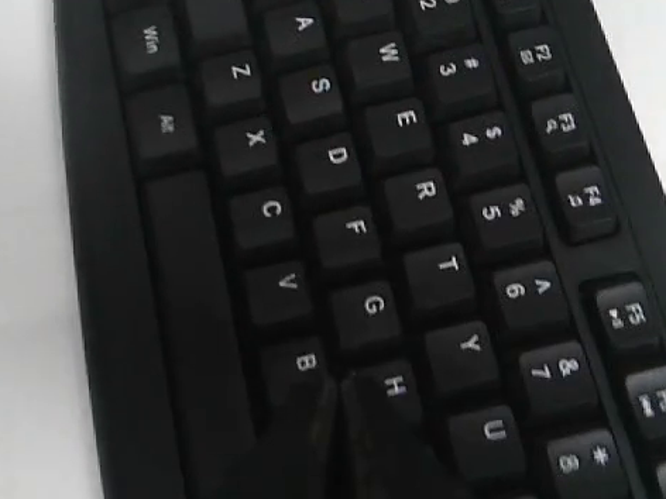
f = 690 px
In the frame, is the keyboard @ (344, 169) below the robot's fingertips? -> No
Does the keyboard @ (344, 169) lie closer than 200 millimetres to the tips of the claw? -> Yes
